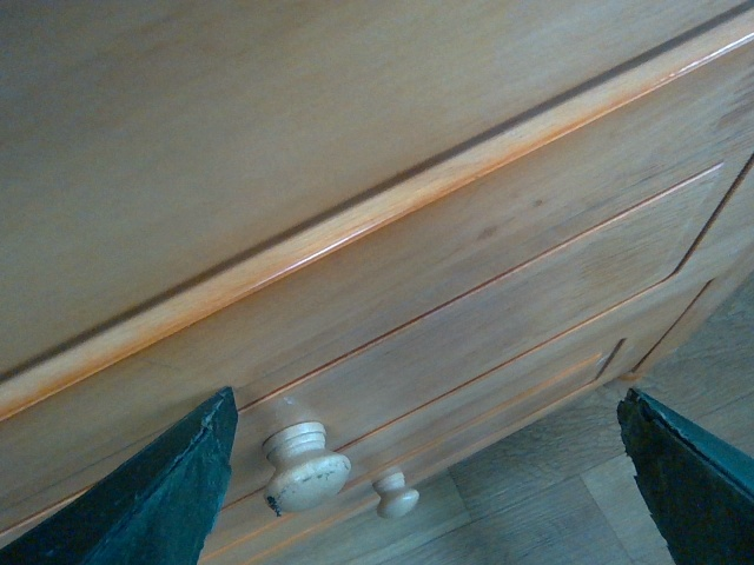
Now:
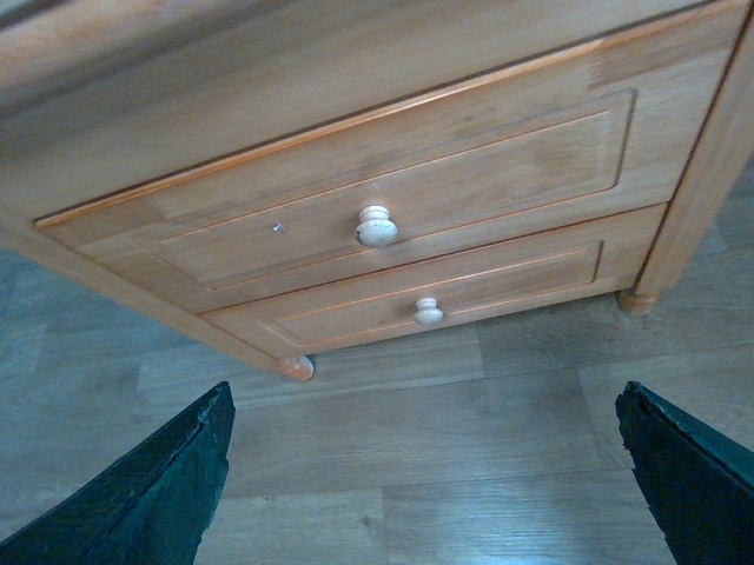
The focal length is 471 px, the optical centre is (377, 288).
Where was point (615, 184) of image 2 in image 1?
[674, 272]
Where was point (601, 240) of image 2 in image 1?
[622, 338]
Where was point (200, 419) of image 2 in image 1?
on the gripper
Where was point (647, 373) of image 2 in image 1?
hidden
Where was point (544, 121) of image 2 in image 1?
[620, 205]
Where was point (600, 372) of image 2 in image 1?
[608, 473]
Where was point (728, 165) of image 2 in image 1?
out of view
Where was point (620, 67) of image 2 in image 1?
out of view
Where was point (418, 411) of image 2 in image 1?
out of view
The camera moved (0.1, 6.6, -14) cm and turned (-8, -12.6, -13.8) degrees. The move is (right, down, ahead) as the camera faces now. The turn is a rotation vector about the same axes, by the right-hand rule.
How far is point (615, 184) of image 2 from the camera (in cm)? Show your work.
Same point in image 1: (674, 272)
Lens distortion: small
With the camera's turn undone = (674, 272) rotated by (8, 12.6, 13.8) degrees = (849, 297)
Shift in x = 849 - 615 = 234 px
Pixels from centre = 849 - 377 = 472 px
Depth = (focal length * move right - pixels from centre * move ahead) / shift = (471 * 0.1 - 472 * (-14)) / 234 = (47.1 - (-6608)) / 234 = 6655.1 / 234 = 28.4 cm
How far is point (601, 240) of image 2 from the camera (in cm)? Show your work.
Same point in image 1: (622, 338)
Lens distortion: small
With the camera's turn undone = (622, 338) rotated by (8, 12.6, 13.8) degrees = (752, 353)
Shift in x = 752 - 601 = 151 px
Pixels from centre = 752 - 377 = 375 px
Depth = (focal length * move right - pixels from centre * move ahead) / shift = (471 * 0.1 - 375 * (-14)) / 151 = (47.1 - (-5250)) / 151 = 5297.1 / 151 = 35.1 cm
